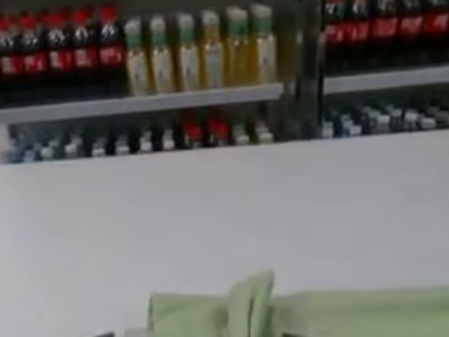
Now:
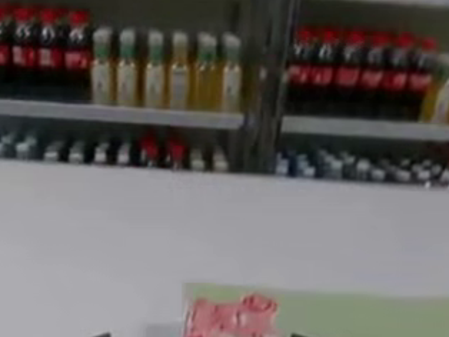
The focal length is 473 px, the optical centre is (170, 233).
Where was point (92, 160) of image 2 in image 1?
[138, 150]
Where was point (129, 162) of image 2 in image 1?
[174, 146]
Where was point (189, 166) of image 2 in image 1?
[233, 142]
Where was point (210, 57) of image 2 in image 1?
[243, 31]
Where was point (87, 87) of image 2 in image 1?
[126, 80]
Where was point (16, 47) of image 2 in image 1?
[53, 53]
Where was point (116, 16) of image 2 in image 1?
[142, 5]
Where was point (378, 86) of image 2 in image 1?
[419, 31]
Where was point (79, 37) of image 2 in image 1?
[111, 33]
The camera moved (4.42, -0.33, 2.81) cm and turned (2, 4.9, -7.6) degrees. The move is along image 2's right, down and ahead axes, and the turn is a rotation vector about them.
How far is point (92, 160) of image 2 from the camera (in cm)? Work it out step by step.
Match in image 1: (138, 150)
Lens distortion: small
Corrected for the turn = (138, 150) rotated by (-2, -4.9, 7.6) degrees = (108, 160)
Shift in x = 108 - 92 = 16 px
Pixels from centre = 108 - 170 = -62 px
Depth = (focal length * move right - pixels from centre * move ahead) / shift = (473 * 4.42 - (-62) * 2.81) / 16 = (2090.66 - (-174.22)) / 16 = 2264.88 / 16 = 141.6 cm
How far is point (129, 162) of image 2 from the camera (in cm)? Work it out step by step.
Match in image 1: (174, 146)
Lens distortion: small
Corrected for the turn = (174, 146) rotated by (-2, -4.9, 7.6) degrees = (144, 161)
Shift in x = 144 - 129 = 15 px
Pixels from centre = 144 - 170 = -26 px
Depth = (focal length * move right - pixels from centre * move ahead) / shift = (473 * 4.42 - (-26) * 2.81) / 15 = (2090.66 - (-73.06)) / 15 = 2163.72 / 15 = 144.2 cm
